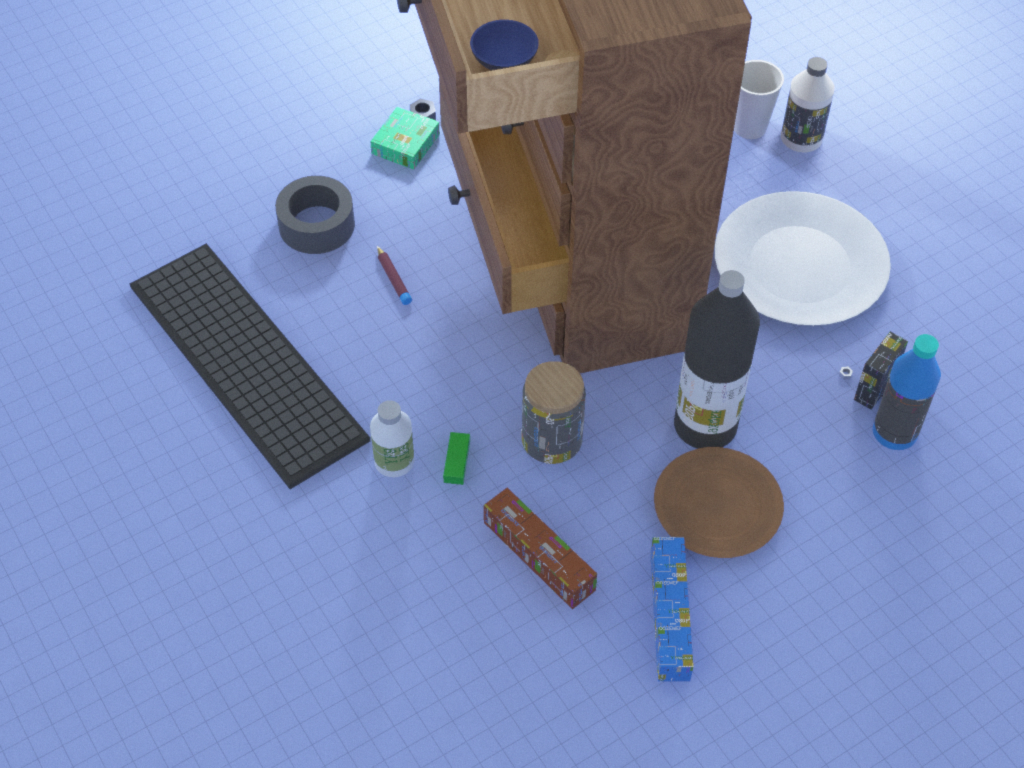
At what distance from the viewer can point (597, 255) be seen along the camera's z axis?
79.63 inches

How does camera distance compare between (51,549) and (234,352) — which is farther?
(234,352)

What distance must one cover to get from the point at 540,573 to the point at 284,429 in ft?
1.343

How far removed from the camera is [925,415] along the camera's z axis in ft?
6.902

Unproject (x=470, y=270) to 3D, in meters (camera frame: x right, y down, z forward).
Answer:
(-0.061, -0.168, 2.335)

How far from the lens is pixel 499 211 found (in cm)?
221.9

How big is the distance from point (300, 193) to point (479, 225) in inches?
14.10

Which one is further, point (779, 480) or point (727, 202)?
point (727, 202)

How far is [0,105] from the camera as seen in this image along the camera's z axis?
8.303 feet

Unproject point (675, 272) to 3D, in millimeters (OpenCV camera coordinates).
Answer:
(217, -148, 2094)

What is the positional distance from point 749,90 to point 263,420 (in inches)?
36.87

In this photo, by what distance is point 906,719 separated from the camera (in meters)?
1.923

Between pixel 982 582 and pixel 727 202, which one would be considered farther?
pixel 727 202

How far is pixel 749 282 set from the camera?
2.313m

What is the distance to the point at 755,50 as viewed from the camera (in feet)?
8.576

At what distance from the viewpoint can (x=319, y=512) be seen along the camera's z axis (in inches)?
82.29

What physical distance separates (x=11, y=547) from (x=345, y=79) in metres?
0.953
